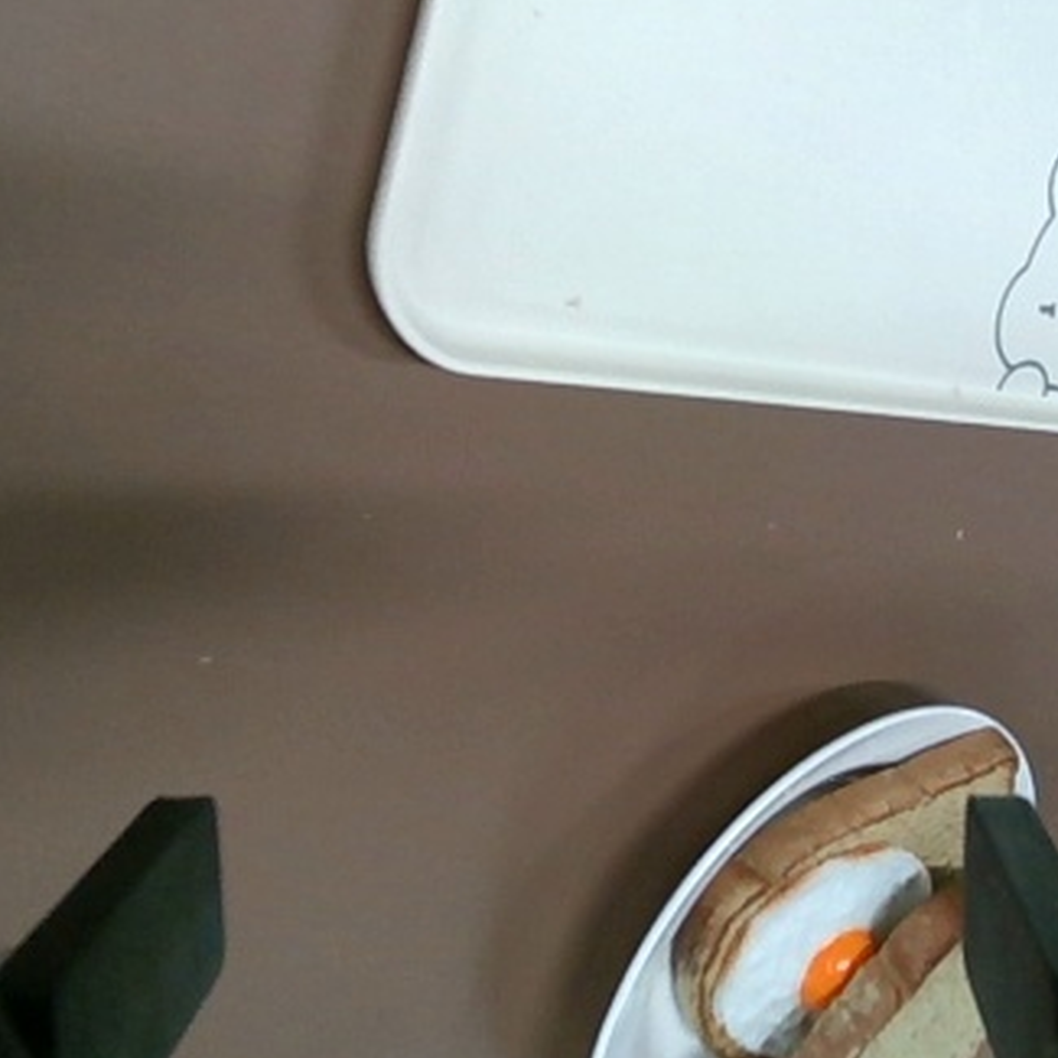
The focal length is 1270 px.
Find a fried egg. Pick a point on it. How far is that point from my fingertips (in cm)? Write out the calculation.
Where the fingertips would meet: at (596, 823), depth ≈ 16.4 cm
Fried egg: at (818, 926), depth ≈ 43.6 cm
Forward = object depth - fingertip depth = 43.6 - 16.4 = 27.2 cm
Right of the fingertips ≈ 6.0 cm
Down from the fingertips ≈ 13.9 cm
Distance = √(forward² + right² + down²) = √(27.2² + 6.0² + 13.9²) = 31.1 cm
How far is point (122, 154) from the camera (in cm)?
26.1
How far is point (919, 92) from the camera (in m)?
0.396
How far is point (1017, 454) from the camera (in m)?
0.493
